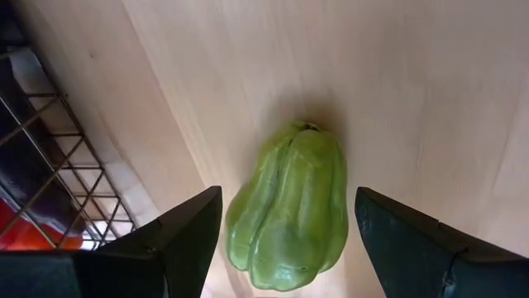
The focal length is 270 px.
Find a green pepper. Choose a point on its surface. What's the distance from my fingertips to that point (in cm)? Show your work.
Where the fingertips would meet: pixel (291, 198), depth ≈ 11.0 cm
Green pepper: pixel (289, 207), depth ≈ 13.1 cm
Forward = object depth - fingertip depth = 13.1 - 11.0 = 2.1 cm
Right of the fingertips ≈ 0.1 cm
Down from the fingertips ≈ 0.8 cm
Total distance = √(forward² + right² + down²) = √(2.1² + 0.1² + 0.8²) = 2.2 cm
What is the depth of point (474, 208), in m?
0.178
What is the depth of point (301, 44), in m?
0.131
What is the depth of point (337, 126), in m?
0.154
